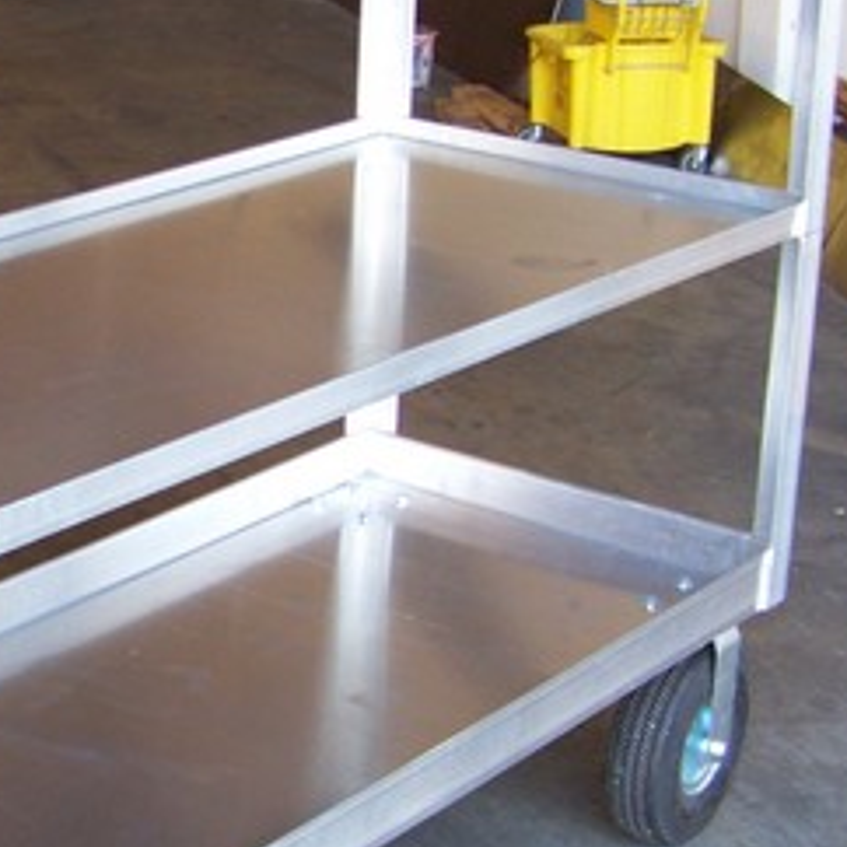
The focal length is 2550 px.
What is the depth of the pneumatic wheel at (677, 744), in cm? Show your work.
Endpoints: (704, 647), (675, 846)
Actual size ≈ 24.6 cm
Size in pixels = √((704 − 675)² + (846 − 647)²) = 201 px
Distance = focal length × actual size ÷ size in pixels = 2550 × 24.6 ÷ 201 = 312.1 cm
